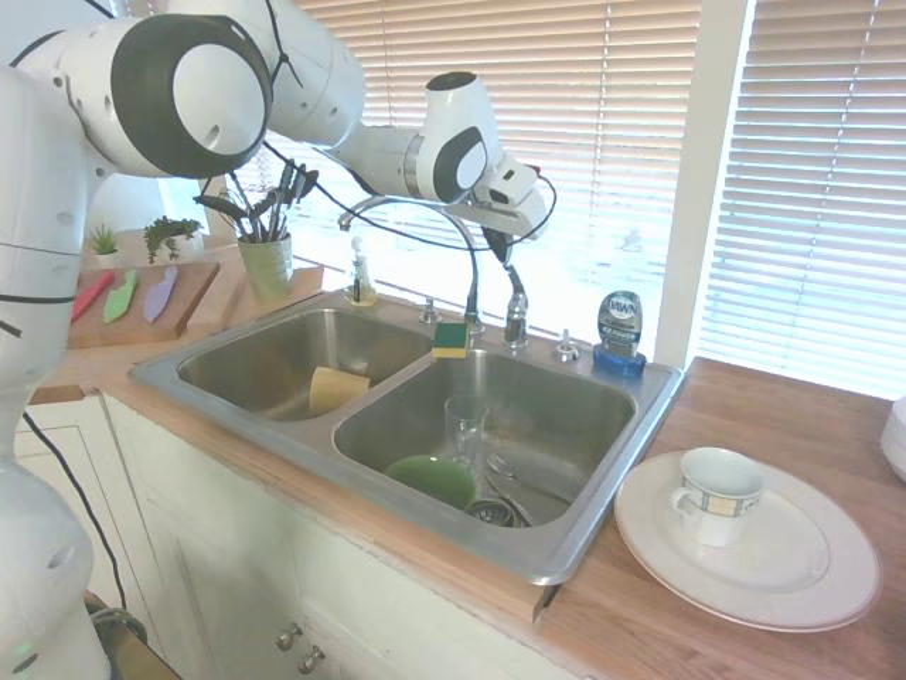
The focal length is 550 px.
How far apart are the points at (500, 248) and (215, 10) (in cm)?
59.4
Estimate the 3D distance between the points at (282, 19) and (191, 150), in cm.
16.6
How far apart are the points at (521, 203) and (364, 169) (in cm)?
23.0
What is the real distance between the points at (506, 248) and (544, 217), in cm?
12.0
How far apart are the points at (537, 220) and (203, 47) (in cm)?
55.4
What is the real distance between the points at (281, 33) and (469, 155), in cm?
30.5
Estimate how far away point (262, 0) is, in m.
0.436
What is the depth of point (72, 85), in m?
0.361
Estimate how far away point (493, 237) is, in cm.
92.9
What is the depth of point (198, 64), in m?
0.344
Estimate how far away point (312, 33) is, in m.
0.473
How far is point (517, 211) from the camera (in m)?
0.805
